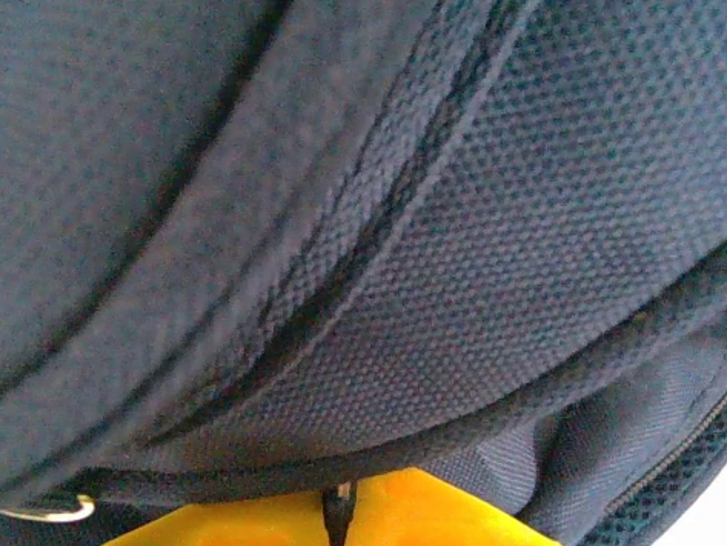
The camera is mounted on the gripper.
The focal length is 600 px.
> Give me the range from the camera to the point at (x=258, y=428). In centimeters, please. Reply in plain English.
In camera coordinates, the point at (x=258, y=428) has a depth of 6.3 cm.
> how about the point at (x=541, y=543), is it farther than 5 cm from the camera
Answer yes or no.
yes
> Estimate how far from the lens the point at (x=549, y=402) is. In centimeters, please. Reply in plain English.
The distance between the lens and the point at (x=549, y=402) is 6.3 cm.
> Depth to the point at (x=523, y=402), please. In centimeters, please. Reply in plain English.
From the lens, the point at (x=523, y=402) is about 6.3 cm away.
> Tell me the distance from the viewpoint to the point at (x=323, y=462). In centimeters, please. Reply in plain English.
The image puts the point at (x=323, y=462) at a depth of 6.8 cm.
